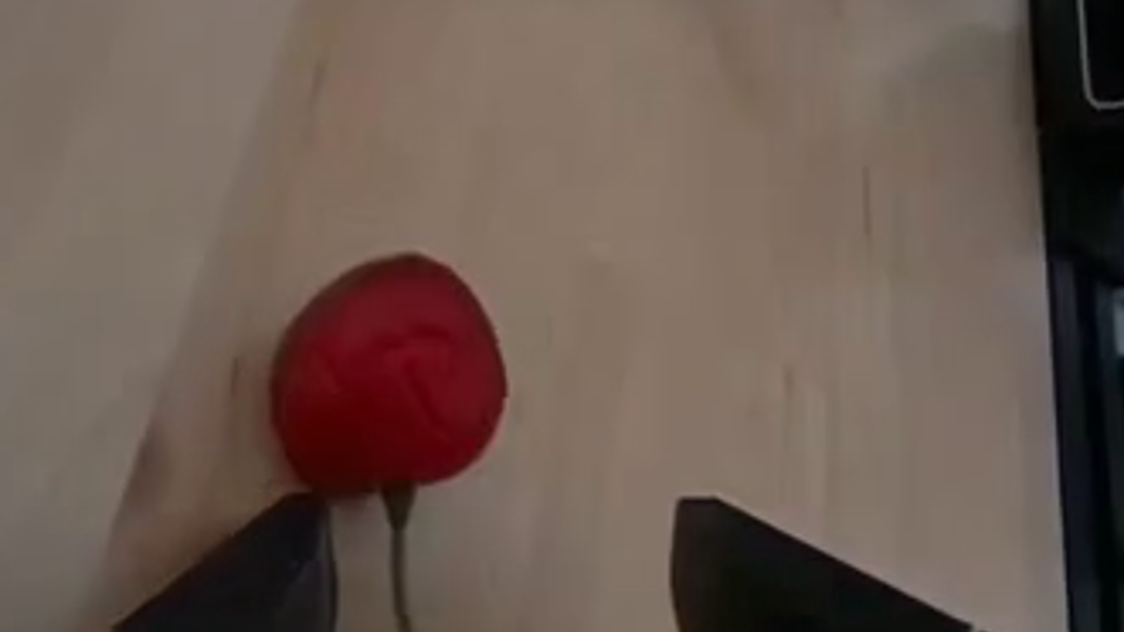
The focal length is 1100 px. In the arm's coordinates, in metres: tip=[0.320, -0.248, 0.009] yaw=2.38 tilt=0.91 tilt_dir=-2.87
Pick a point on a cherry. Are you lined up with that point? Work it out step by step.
Cherry: pixel (392, 375)
Where the gripper would land, going straight down: (429, 582)
Error right in the picture ≈ -0.014 m
Error up in the picture ≈ 0.016 m
Picture right, in the arm's axes = (cos(yaw), sin(yaw)) = (cos(2.38), sin(2.38)) = (-0.724, 0.690)
Picture up, in the arm's axes = (-sin(yaw), cos(yaw)) = (-0.690, -0.724)
Move = error right * picture right + error up * picture up = -0.014 * (-0.724, 0.690) + 0.016 * (-0.690, -0.724) = (-0.001, -0.021) m
Goal = tip + move = (0.320, -0.248) + (-0.001, -0.021) = (0.319, -0.269) m
Distance to move = sqrt((-0.001)^2 + (-0.021)^2) = 0.021 m
Lined up (within 0.02 m)? 0.021 >= 0.02, so no
